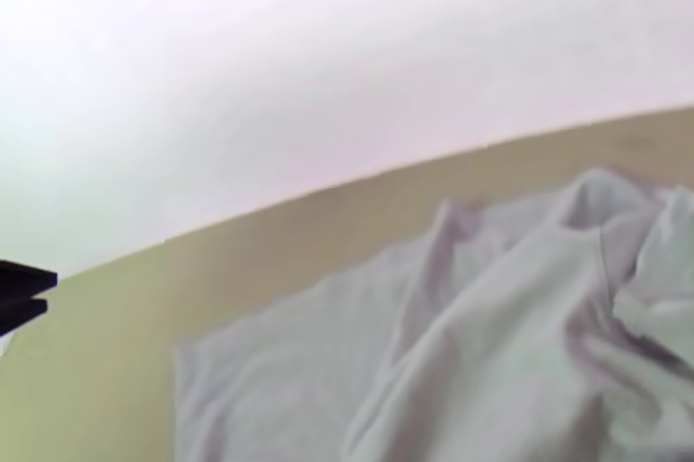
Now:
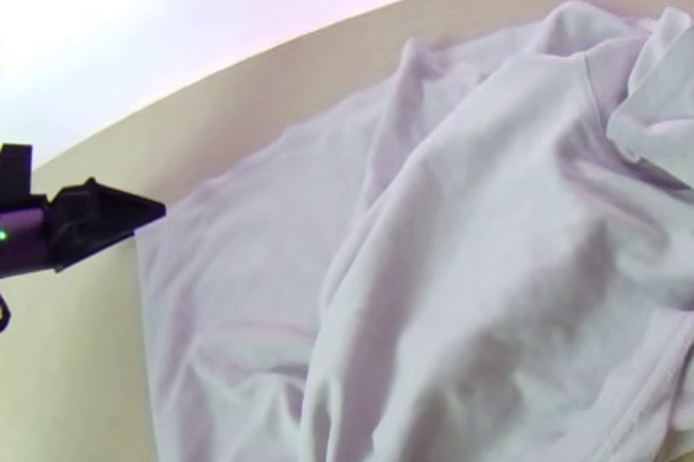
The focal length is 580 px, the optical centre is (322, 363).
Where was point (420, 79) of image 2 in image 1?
[452, 241]
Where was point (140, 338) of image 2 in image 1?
[171, 457]
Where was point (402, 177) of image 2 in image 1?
[425, 341]
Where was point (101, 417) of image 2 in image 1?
out of view
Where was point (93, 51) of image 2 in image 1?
[150, 172]
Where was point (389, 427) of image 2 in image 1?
out of view
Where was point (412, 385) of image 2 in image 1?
out of view
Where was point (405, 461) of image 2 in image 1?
out of view
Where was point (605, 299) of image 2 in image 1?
out of view
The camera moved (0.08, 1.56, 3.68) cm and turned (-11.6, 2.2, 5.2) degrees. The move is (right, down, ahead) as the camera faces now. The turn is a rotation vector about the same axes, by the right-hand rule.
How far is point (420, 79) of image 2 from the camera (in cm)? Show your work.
In image 1: (452, 241)
Lens distortion: too large to triangulate
Depth ~ 39.1 cm
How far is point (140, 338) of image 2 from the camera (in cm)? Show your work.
In image 1: (171, 457)
Lens distortion: too large to triangulate
Depth ~ 45.7 cm
